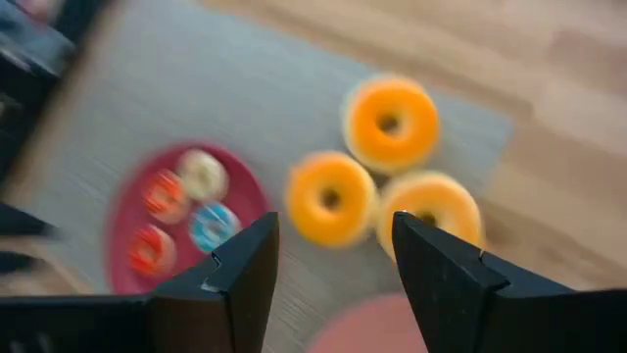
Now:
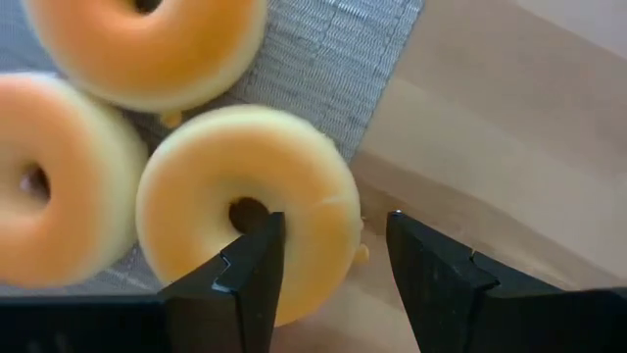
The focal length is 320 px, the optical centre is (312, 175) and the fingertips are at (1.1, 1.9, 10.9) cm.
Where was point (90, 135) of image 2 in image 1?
[365, 181]
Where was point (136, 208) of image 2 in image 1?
[381, 214]
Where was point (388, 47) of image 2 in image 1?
[494, 151]
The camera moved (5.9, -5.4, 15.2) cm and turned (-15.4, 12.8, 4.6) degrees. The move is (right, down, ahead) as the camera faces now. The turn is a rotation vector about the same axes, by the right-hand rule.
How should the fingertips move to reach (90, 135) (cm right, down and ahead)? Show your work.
Match in image 1: (365, 181)
Lens distortion: small
With the camera's turn undone = (365, 181) rotated by (15.4, -12.8, -4.6) degrees = (290, 92)
Parallax in x = 290 - 90 = 200 px
Pixels from centre = 290 - 312 = -22 px
Depth = (focal length * move right - pixels from centre * move ahead) / parallax = (320 * 5.9 - (-22) * 15.2) / 200 = (1888 - (-334.4)) / 200 = 2222.4 / 200 = 11.1 cm
Right of the camera = (x - centre x) * depth / focal length = (90 - 312) * 11.1 / 320 = -7.7 cm
Down from the camera = (y - centre y) * depth / focal length = (135 - 175) * 11.1 / 320 = -1.4 cm
Offset = (right, down, depth) - fingertips = (-7.7, -1.4, 11.1) - (1.1, 1.9, 10.9) = (-8.8, -3.3, 0.2) cm
Is that point where the fingertips would close? no
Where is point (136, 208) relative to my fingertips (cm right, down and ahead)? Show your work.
Match in image 1: (381, 214)
Lens distortion: small
With the camera's turn undone = (381, 214) rotated by (15.4, -12.8, -4.6) degrees = (308, 125)
Parallax in x = 308 - 136 = 172 px
Pixels from centre = 308 - 312 = -4 px
Depth = (focal length * move right - pixels from centre * move ahead) / parallax = (320 * 5.9 - (-4) * 15.2) / 172 = (1888 - (-60.8)) / 172 = 1948.8 / 172 = 11.3 cm
Right of the camera = (x - centre x) * depth / focal length = (136 - 312) * 11.3 / 320 = -6.2 cm
Down from the camera = (y - centre y) * depth / focal length = (208 - 175) * 11.3 / 320 = 1.2 cm
Offset = (right, down, depth) - fingertips = (-6.2, 1.2, 11.3) - (1.1, 1.9, 10.9) = (-7.3, -0.7, 0.4) cm
Is that point where the fingertips would close? no
